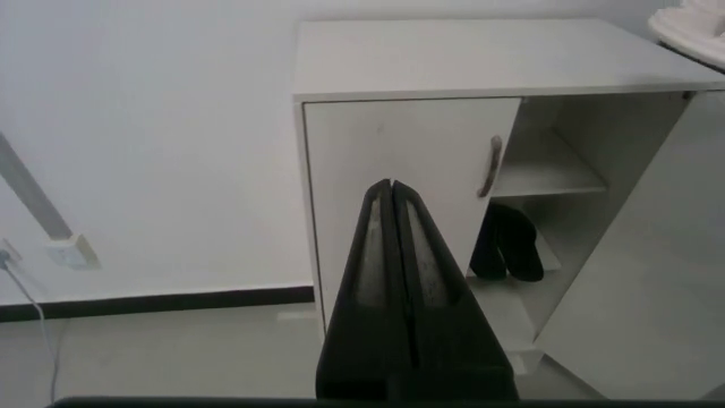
Which is closer to the camera if you compare pixel (619,329) and pixel (216,236)? Pixel (619,329) is in front.
Which is closer to the camera if you compare pixel (291,230) and the shelf near (556,176)? The shelf near (556,176) is in front.
Which is closer to the camera if you compare pixel (133,312) and pixel (207,68)? Pixel (207,68) is in front.
Along the viewing direction, how far away is pixel (40,107)? A rough figure will do. Pixel (40,107) sits about 679mm away.
What depth does the camera see pixel (685,321) at? A rough figure will do. 618mm, roughly.
Now find how far pixel (619,329) is from the shelf near (556,176). A rough figure will do. Close to 336mm.
